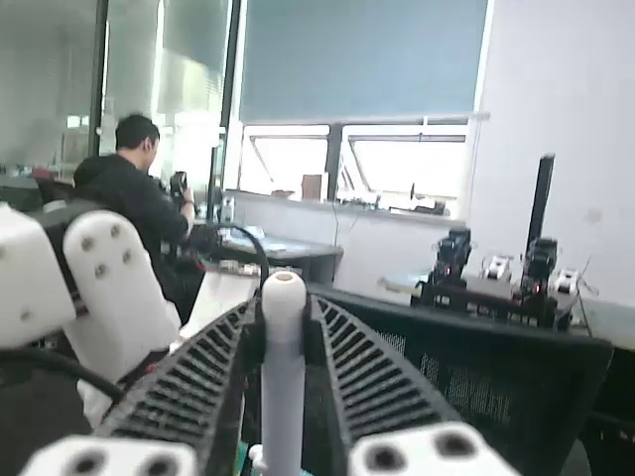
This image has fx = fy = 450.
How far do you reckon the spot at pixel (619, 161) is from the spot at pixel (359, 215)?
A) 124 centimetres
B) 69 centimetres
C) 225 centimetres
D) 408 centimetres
A
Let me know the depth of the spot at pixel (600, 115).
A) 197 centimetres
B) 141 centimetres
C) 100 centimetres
A
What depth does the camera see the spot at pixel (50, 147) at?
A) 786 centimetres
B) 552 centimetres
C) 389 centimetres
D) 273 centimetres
D
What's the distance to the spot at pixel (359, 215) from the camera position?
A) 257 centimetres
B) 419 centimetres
A
